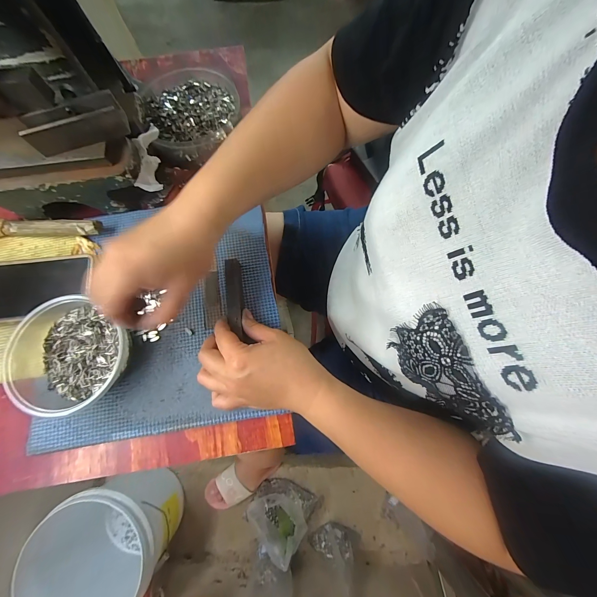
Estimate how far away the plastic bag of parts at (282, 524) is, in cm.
75.2
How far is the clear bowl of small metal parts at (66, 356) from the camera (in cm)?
28.0
